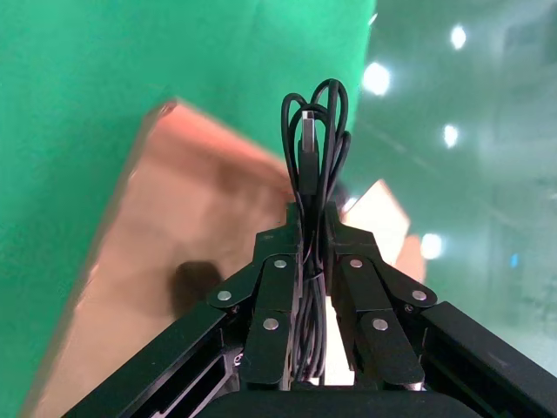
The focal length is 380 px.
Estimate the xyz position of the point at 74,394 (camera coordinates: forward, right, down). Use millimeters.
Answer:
(256, -137, 125)

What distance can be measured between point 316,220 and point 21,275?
202 mm

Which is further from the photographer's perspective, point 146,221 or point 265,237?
point 146,221

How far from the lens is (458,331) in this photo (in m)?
0.09

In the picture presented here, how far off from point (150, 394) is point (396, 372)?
0.05 meters

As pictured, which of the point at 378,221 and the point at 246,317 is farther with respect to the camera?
the point at 378,221

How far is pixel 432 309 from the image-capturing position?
3.74 inches

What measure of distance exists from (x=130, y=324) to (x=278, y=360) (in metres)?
0.24

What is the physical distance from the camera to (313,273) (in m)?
0.14

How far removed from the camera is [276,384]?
0.07 metres

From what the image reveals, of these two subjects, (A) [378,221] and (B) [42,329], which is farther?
(A) [378,221]

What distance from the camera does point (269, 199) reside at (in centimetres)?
35.7

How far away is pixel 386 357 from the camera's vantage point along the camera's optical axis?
0.08 metres

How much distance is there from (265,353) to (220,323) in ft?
0.06

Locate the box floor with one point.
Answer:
(179, 235)

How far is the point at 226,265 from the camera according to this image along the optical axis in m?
0.33

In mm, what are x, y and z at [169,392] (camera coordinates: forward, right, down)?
(82, -24, 40)

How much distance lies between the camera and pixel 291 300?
96mm
